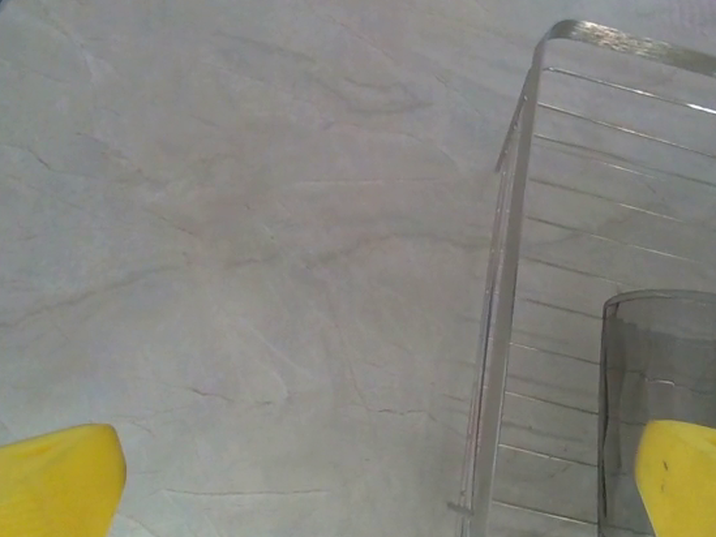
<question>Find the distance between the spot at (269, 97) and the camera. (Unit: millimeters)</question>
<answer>381 mm</answer>
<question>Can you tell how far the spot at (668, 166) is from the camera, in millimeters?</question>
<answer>408 mm</answer>
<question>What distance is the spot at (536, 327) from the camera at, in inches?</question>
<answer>13.4 in</answer>
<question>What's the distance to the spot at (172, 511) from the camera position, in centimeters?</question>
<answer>27.6 cm</answer>
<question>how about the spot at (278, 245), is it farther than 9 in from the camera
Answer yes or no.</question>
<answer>Yes</answer>
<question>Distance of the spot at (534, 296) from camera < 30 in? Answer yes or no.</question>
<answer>Yes</answer>
